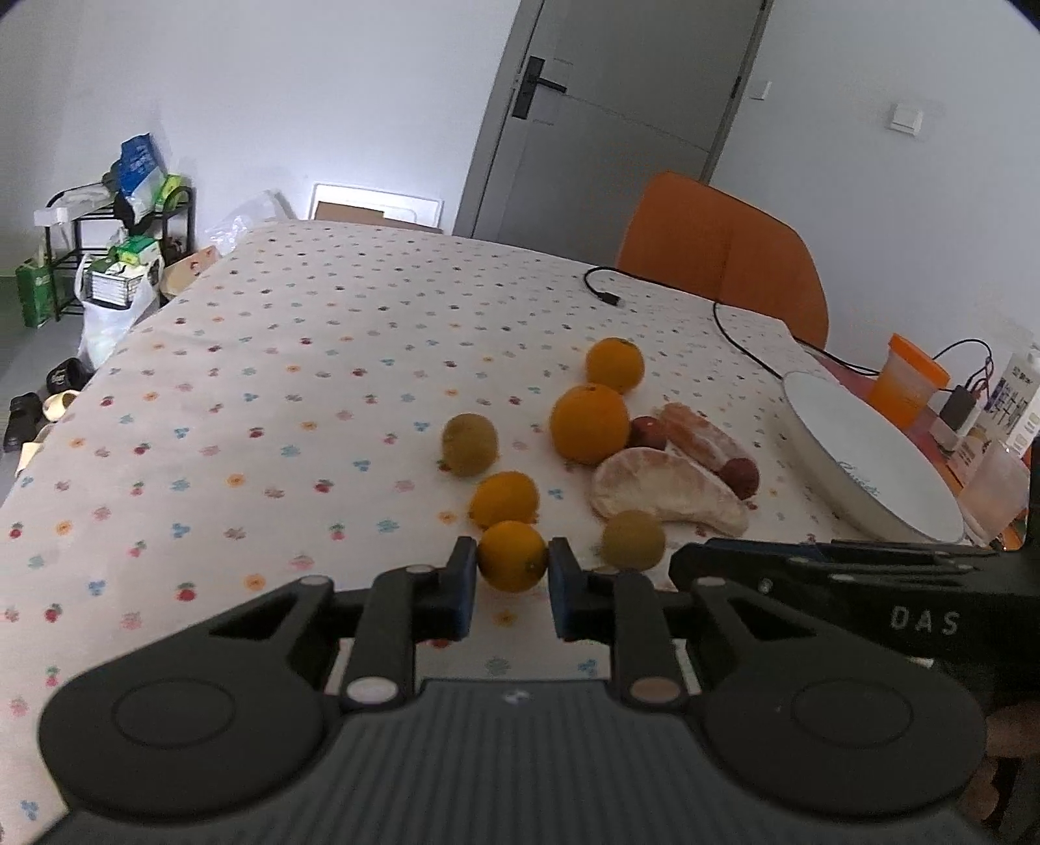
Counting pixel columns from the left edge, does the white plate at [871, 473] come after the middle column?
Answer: Yes
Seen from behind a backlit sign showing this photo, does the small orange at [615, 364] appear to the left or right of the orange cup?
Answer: Right
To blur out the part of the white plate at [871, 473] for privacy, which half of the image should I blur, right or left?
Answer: Right
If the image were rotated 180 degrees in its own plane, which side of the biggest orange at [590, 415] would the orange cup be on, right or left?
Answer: Left
